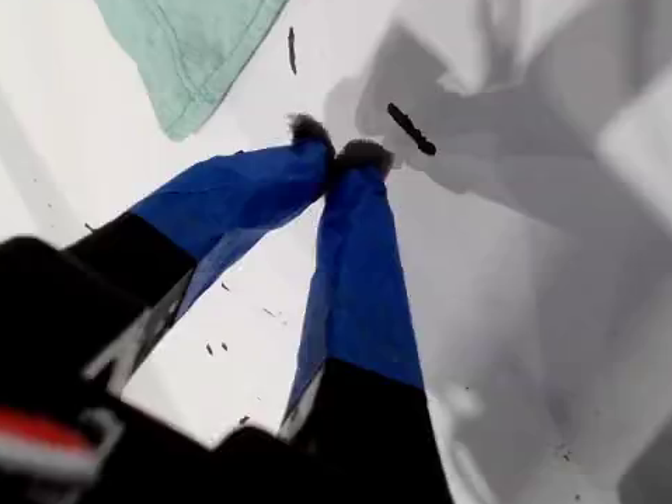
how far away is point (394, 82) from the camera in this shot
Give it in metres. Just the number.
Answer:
0.164
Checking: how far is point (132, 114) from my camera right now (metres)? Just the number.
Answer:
0.245
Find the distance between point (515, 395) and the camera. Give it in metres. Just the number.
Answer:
0.174
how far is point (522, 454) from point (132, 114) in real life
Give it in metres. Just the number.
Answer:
0.170
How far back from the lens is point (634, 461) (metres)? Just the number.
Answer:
0.157
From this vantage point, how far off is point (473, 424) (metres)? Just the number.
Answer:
0.186
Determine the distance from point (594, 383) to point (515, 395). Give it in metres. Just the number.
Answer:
0.022
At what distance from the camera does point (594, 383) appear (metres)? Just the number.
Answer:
0.158
